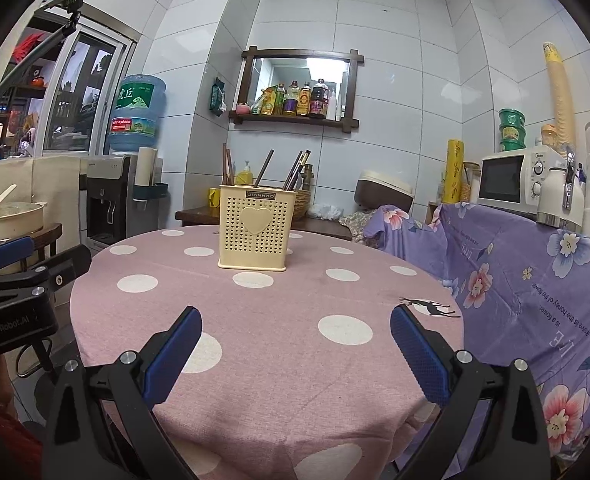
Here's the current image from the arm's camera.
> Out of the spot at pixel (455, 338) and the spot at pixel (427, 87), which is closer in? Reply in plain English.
The nearer one is the spot at pixel (455, 338).
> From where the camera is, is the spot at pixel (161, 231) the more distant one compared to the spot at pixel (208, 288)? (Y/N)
Y
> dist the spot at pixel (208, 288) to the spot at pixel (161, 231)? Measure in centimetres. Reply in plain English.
It's about 39.4 centimetres.
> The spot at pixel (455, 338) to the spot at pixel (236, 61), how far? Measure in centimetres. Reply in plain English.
Around 166.5 centimetres.
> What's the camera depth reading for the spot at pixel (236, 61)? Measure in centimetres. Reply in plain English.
Close to 115.3 centimetres.
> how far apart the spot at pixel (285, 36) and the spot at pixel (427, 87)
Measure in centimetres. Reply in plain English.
98.2 centimetres or so.
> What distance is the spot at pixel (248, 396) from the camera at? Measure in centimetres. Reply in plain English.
16.0 centimetres, roughly.
